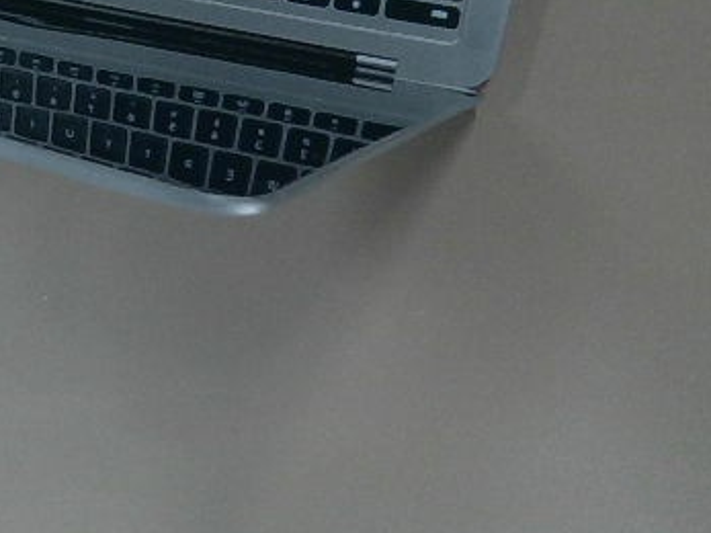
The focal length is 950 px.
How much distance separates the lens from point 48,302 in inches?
16.28

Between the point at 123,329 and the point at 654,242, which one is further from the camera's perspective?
the point at 123,329

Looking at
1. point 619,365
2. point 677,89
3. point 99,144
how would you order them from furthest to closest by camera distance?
1. point 619,365
2. point 677,89
3. point 99,144

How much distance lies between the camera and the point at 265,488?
1.307 ft

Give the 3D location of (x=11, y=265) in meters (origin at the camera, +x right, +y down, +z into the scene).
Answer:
(-0.155, -0.001, 0.415)

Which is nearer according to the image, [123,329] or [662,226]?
[662,226]

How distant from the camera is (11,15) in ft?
1.251

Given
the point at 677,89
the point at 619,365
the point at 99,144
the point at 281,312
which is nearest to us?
the point at 99,144

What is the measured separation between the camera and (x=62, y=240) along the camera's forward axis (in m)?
0.405

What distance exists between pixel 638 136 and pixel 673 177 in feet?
0.059

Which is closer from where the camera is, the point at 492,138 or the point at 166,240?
the point at 492,138

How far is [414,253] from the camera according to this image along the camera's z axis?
14.16 inches

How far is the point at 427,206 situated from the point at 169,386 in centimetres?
13.8

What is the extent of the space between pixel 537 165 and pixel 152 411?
193 mm

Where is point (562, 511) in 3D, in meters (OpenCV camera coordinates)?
(0.077, 0.092, 0.362)

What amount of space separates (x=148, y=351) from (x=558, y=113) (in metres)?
0.194

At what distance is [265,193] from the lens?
0.152 metres

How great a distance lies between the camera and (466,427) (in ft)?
1.205

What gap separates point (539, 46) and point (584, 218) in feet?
0.201

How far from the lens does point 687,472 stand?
347 millimetres

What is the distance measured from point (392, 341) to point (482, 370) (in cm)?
3.5

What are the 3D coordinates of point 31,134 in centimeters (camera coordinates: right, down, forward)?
(-5.7, -2.4, 16.4)

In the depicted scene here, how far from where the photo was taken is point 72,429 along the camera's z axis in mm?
423
